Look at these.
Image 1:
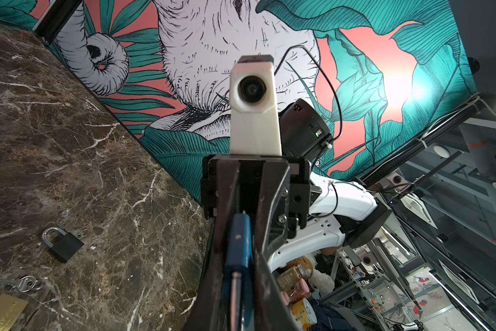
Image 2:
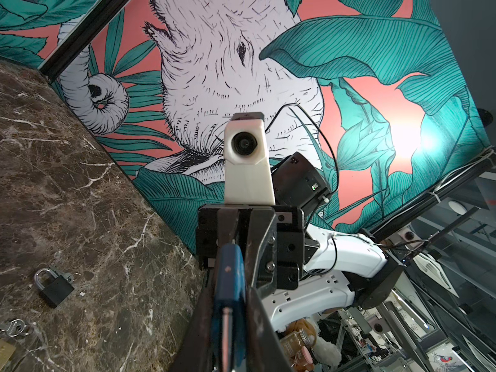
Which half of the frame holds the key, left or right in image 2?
left
